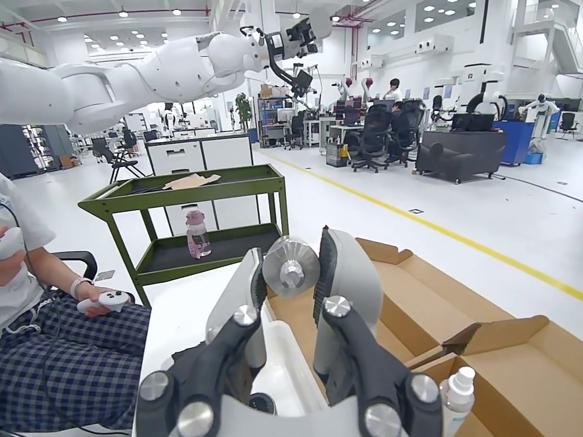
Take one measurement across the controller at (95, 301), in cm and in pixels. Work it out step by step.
Actual span ~ 12.4 cm
Endpoints: (78, 303), (128, 300)
Span in the image = sqrt((128 - 78)**2 + (303 - 300)**2) = 50 px
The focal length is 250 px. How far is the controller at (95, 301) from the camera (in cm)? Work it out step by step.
Distance = focal length * actual span / span in the image = 250 * 12.4 / 50 = 62.0 cm
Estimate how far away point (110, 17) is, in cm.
514.7
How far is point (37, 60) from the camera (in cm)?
500.9
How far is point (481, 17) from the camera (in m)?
3.767
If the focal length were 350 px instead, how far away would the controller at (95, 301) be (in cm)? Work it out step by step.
Distance = focal length * actual span / span in the image = 350 * 12.4 / 50 = 86.8 cm
